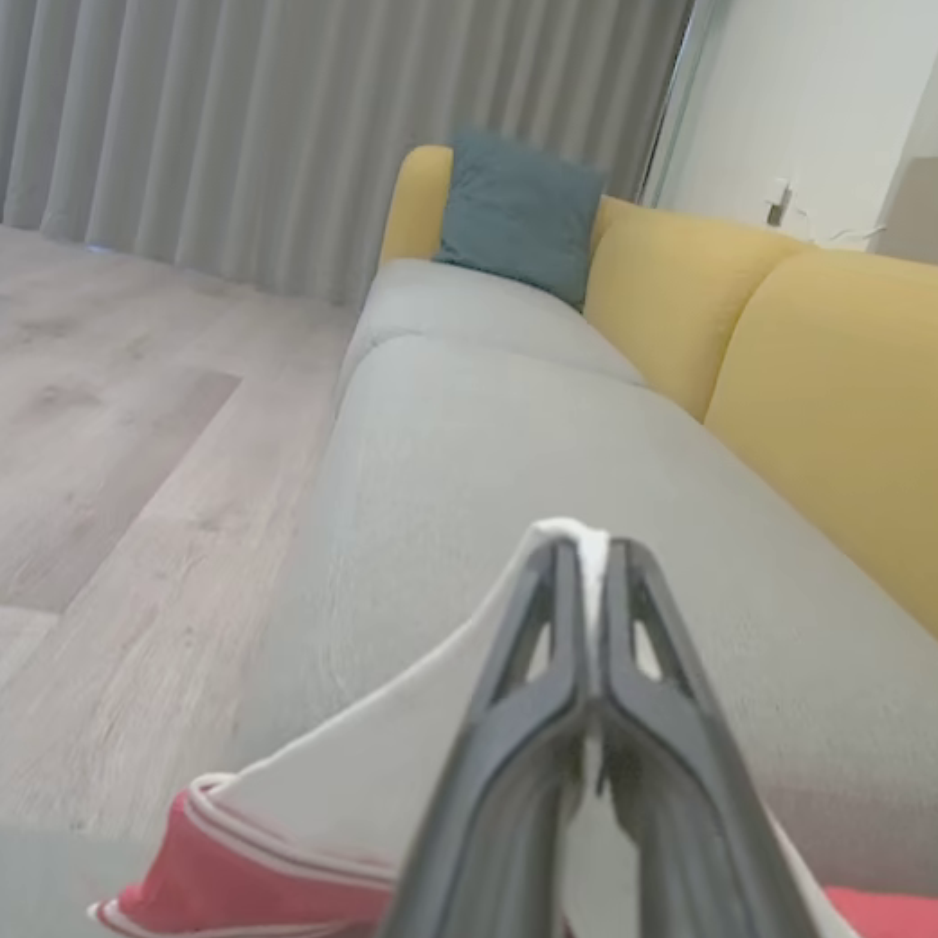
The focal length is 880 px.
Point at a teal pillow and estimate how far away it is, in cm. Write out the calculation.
Location: (519, 213)
Endpoints: (448, 192), (588, 239)
Apparent span = sqrt((588 - 448)**2 + (239 - 192)**2) = 148 px
True span ~ 42.9 cm
Distance = focal length * true span / apparent span = 880 * 42.9 / 148 = 255.1 cm
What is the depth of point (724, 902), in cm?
6.4
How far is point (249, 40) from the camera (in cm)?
311.3
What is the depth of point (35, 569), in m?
1.120
